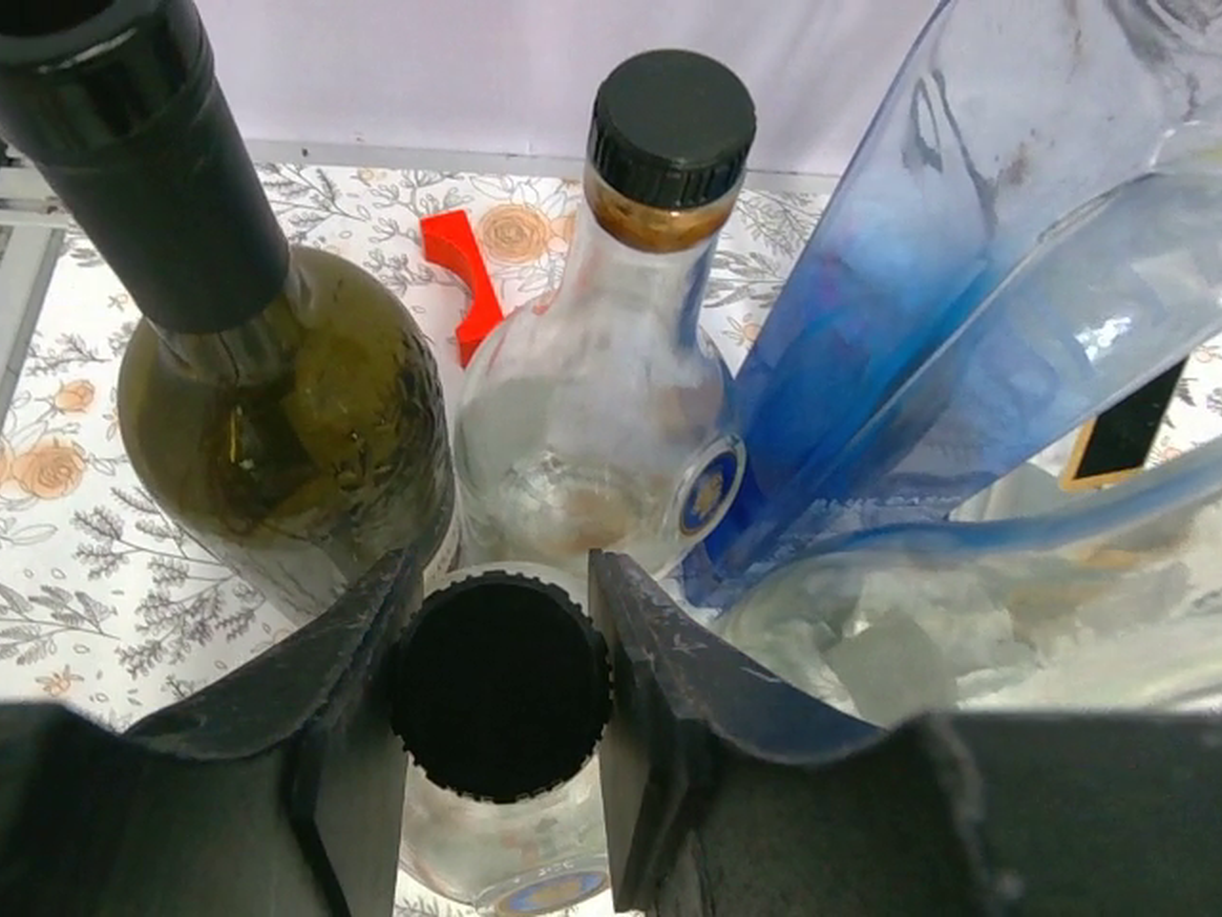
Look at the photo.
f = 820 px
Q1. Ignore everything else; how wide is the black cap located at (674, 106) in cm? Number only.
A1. 2.8

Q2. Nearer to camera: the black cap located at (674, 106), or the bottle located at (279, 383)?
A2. black cap

